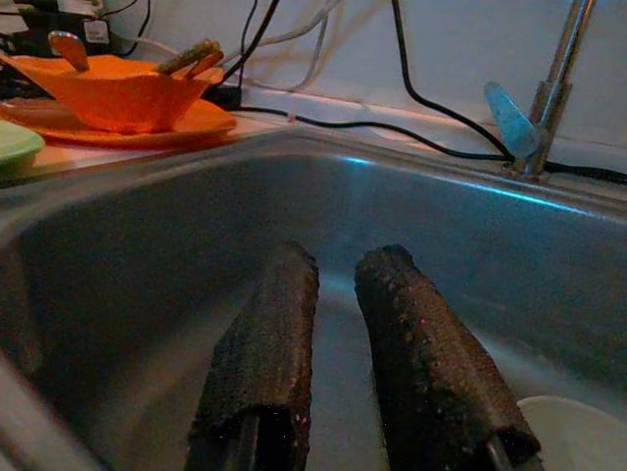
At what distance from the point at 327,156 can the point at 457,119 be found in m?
0.14

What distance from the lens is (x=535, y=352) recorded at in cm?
37.0

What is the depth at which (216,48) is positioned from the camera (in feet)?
0.97

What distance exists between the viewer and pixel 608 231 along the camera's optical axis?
316mm

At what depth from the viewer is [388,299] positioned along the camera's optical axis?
0.255 ft

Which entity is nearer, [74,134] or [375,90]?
[74,134]

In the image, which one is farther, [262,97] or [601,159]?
[262,97]

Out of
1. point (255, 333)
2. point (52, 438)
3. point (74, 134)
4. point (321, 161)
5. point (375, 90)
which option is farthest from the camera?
point (375, 90)

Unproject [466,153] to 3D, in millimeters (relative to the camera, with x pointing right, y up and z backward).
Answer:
(172, 86, -431)

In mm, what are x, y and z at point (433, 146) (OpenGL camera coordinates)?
(141, 98, -449)

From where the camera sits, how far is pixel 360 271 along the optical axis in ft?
0.32

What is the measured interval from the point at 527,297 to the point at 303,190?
243 mm

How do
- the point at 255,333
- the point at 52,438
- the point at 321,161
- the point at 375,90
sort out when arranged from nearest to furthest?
the point at 255,333 → the point at 52,438 → the point at 321,161 → the point at 375,90

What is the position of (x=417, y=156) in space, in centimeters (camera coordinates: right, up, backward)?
(11.3, 7.9, -41.2)

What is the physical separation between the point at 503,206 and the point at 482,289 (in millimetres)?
85

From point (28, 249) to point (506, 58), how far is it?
1.446 feet

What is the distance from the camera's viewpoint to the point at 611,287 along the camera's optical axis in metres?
0.32

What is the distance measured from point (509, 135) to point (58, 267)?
1.200ft

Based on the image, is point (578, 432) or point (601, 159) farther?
point (601, 159)

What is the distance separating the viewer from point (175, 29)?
2.042 ft

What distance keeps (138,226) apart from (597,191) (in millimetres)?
404

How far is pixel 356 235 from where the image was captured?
1.409ft

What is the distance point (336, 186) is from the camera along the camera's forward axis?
16.54 inches
